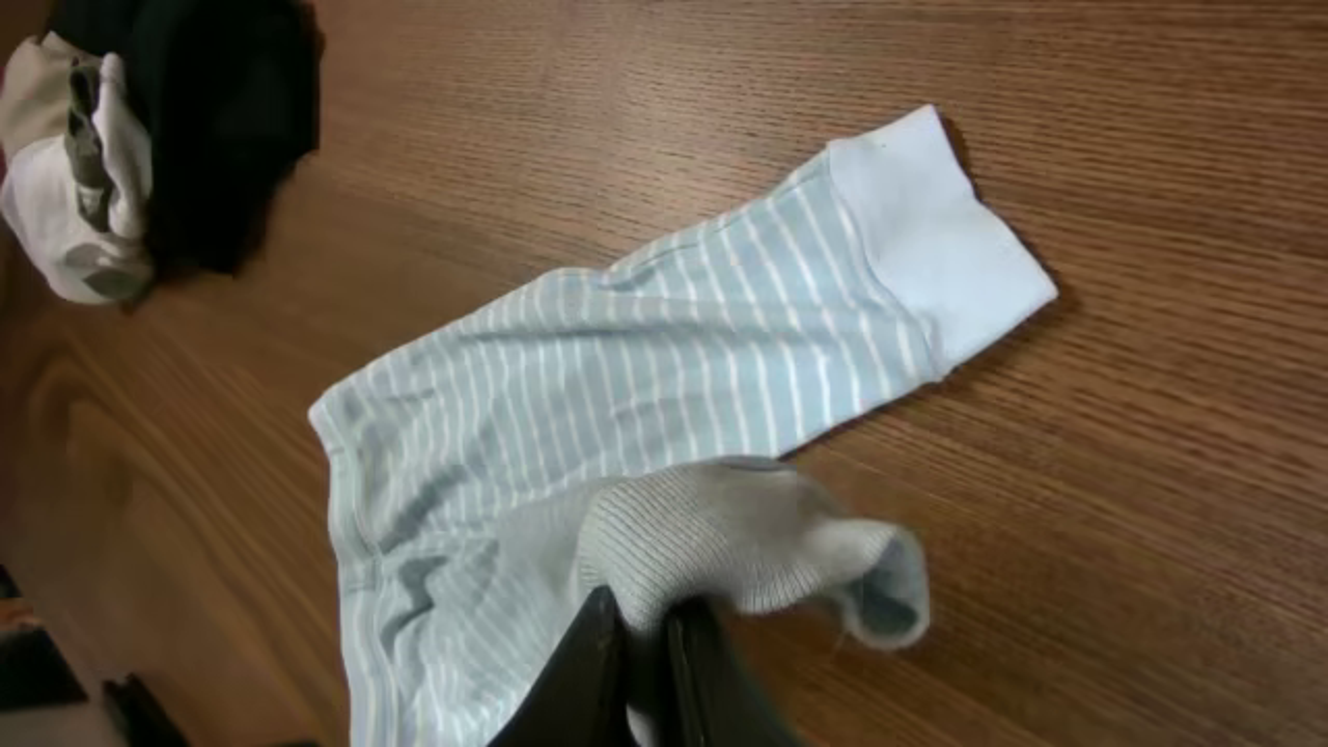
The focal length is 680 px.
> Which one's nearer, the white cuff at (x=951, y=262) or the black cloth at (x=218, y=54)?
The white cuff is closer.
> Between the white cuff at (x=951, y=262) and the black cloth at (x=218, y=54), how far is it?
My estimate is 37.8cm.
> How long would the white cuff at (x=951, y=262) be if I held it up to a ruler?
About 7.2cm.
